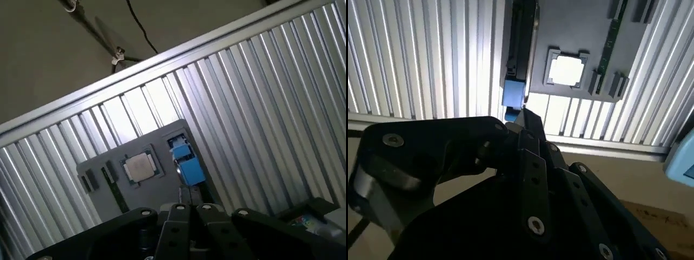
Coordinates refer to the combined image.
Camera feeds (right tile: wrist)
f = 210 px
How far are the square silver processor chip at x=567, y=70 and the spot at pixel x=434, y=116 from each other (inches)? Roughly 10.0 inches in a straight line.
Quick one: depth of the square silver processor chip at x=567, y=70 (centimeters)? It's 32.7 centimeters away.
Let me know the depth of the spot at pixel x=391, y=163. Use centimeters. It's 6.5 centimeters away.
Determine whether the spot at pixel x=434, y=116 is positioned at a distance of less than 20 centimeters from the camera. nope
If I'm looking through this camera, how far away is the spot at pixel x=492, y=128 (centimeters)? Close to 10.7 centimeters.
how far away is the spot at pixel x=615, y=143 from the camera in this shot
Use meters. Roughly 0.414 meters.
